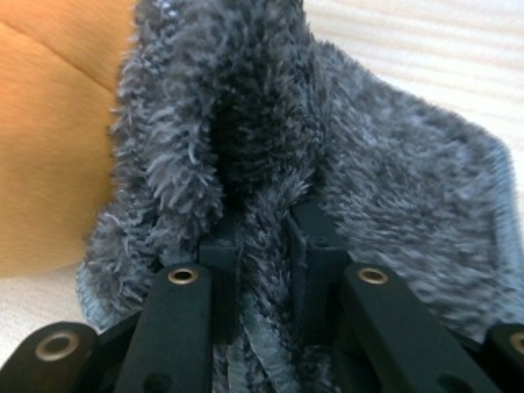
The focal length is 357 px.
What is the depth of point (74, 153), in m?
0.09
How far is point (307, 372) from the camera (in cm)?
8.5
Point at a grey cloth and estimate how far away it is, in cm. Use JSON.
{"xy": [370, 164], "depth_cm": 10.9}
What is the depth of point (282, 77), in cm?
8.4
